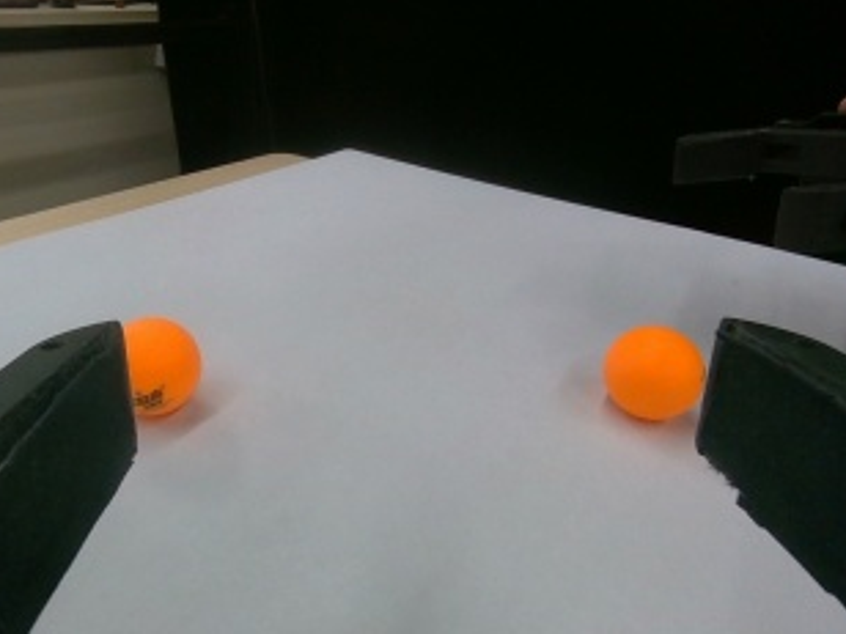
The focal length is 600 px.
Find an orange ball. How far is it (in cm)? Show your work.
Pixel: (163, 349)
Edges: (159, 318), (169, 414)
Apparent span = sqrt((169 - 159)^2 + (414 - 318)^2) = 97 px
Real span: about 3.9 cm
Distance from the camera = focal length * real span / apparent span = 600 * 3.9 / 97 = 24.1 cm
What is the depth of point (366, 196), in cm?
50.9
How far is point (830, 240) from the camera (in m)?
0.21
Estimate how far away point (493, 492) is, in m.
0.22
